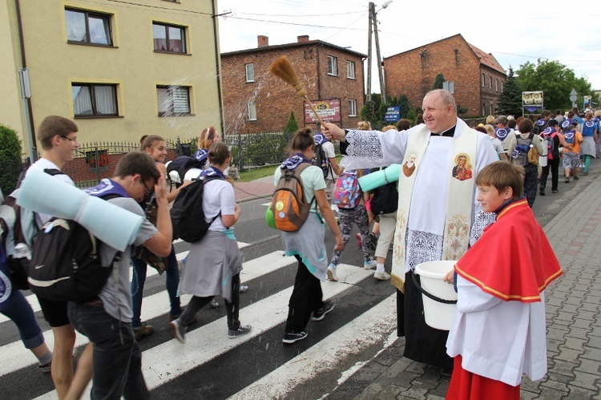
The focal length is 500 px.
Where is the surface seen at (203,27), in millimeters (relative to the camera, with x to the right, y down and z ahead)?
(-4731, -8441, 24688)

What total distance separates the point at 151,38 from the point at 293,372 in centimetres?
2127

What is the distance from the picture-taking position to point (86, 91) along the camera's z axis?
67.1ft

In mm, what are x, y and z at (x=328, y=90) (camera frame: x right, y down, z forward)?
(2008, -7692, 35562)

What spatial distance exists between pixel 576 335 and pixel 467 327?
2081 millimetres

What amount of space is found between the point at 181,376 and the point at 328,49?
33.6 meters

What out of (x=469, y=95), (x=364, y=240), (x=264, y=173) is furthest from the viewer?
(x=469, y=95)

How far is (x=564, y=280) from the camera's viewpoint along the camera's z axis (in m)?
5.62

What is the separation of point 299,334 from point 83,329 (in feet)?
7.19

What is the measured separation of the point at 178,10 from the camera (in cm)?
2338

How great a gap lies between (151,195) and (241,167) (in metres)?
17.2

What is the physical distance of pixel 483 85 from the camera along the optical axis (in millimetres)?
52125

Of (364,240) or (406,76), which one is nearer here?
(364,240)

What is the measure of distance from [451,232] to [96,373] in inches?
92.7

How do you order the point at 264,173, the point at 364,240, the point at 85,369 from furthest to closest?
the point at 264,173 → the point at 364,240 → the point at 85,369

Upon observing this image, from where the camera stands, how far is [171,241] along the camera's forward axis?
2869 millimetres

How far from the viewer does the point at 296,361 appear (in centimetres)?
410

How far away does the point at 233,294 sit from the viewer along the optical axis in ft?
14.6

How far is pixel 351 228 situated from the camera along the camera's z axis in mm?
6566

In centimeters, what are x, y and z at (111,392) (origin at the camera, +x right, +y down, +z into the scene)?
(-98, 100, 261)

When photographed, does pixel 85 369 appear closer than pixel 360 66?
Yes

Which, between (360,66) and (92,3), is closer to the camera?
(92,3)

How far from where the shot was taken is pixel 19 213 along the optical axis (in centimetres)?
310
